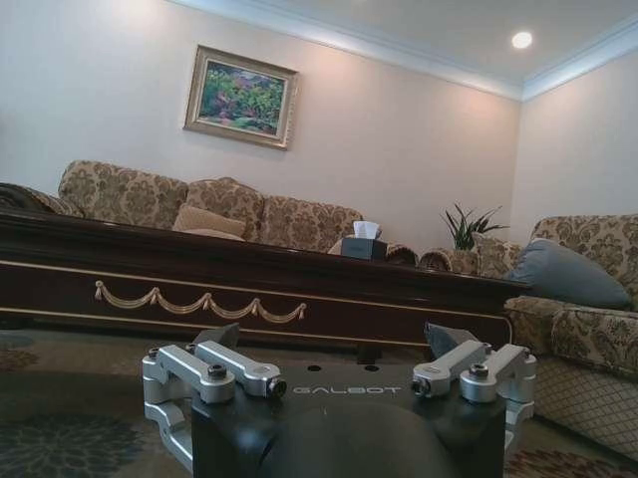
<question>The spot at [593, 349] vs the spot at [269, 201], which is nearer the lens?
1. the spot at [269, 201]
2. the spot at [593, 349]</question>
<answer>2</answer>
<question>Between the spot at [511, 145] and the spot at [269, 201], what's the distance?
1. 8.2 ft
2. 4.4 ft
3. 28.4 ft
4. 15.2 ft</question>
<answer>1</answer>
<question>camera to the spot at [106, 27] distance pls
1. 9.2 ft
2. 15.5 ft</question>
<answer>1</answer>
